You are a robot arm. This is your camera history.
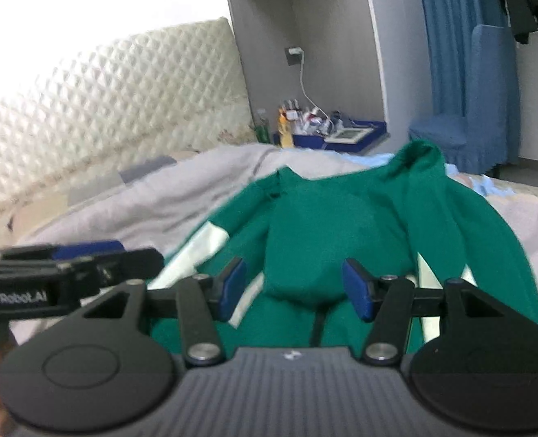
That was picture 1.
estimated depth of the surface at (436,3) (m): 1.31
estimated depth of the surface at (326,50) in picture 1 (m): 1.38
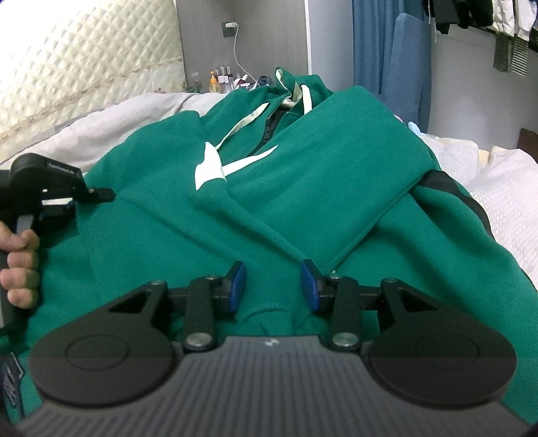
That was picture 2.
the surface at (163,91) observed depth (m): 1.05
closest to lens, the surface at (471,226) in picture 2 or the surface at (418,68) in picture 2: surface at (471,226) in picture 2
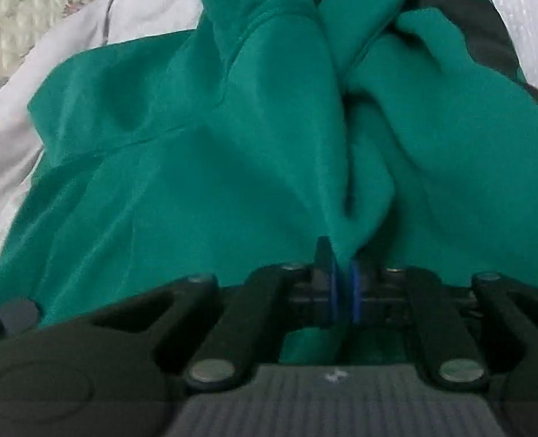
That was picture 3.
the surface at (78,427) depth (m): 0.05
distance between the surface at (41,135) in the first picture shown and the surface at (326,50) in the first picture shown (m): 1.36
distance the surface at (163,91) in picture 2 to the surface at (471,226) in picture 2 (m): 1.27
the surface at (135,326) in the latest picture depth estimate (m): 0.08
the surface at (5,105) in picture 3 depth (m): 0.59
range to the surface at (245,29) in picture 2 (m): 1.22
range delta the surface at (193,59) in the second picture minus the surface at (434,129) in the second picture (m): -0.38
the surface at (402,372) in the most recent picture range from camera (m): 0.06
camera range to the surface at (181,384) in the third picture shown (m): 0.06
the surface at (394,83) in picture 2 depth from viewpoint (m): 1.02
